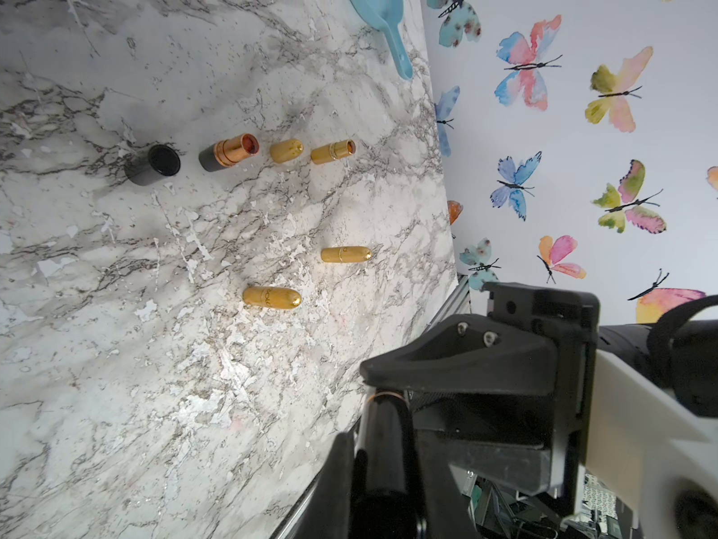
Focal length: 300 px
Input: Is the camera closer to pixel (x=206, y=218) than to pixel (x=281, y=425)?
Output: yep
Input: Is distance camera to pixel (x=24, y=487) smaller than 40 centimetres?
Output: yep
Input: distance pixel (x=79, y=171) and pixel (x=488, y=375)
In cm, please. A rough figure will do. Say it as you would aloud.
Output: twenty-eight centimetres
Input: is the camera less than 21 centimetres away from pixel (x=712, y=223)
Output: nope
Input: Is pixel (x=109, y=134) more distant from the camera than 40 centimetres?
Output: nope
